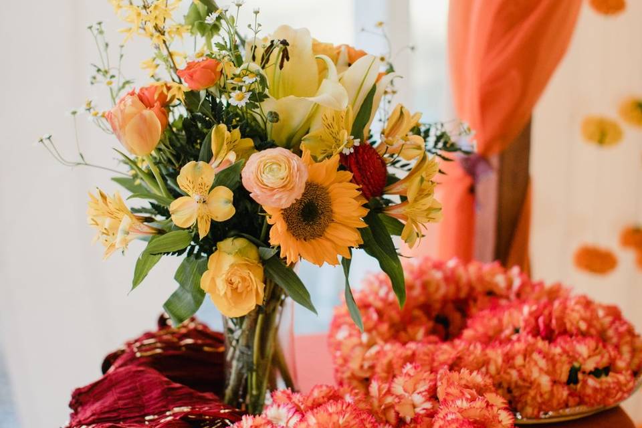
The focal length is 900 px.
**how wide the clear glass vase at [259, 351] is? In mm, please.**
Approximately 94 millimetres.

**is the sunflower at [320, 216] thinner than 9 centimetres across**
No.

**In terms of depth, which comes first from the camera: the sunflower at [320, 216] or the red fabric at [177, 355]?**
It looks like the sunflower is nearer.

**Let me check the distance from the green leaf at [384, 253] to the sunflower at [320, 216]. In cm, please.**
10.9 centimetres or so.

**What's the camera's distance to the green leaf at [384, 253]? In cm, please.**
112.0 centimetres from the camera.

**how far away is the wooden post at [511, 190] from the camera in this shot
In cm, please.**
Depth: 206.1 centimetres.

